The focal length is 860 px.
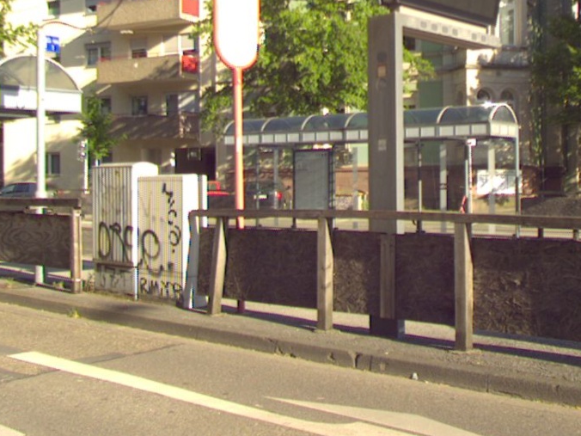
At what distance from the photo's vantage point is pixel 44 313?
9486mm

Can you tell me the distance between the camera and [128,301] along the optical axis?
942 cm

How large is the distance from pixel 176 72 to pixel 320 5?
10.6 meters

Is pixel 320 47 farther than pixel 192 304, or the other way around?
pixel 320 47

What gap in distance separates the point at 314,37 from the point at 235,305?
23241mm

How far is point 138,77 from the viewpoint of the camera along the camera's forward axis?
4130cm

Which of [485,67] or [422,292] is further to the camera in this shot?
[485,67]

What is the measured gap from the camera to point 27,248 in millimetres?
10770

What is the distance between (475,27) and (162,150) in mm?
35563

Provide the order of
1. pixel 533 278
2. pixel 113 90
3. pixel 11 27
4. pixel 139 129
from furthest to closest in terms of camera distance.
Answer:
pixel 11 27
pixel 113 90
pixel 139 129
pixel 533 278

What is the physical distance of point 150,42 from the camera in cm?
4273

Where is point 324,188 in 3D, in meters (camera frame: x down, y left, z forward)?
(-0.77, -0.92, 22.87)

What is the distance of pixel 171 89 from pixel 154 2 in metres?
4.18

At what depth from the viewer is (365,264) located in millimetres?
7175

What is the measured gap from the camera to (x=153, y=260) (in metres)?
9.17

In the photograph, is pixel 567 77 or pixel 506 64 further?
pixel 506 64

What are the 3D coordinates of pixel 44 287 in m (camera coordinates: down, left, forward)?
(0.82, 3.01, 10.72)

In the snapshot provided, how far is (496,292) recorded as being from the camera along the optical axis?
6.29 metres

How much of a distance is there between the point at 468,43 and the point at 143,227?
3899mm

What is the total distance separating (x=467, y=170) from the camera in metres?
20.1

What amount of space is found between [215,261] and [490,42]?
131 inches

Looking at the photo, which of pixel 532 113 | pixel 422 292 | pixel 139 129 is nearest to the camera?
pixel 422 292

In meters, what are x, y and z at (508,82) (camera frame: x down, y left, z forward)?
(-5.30, -8.83, 34.10)
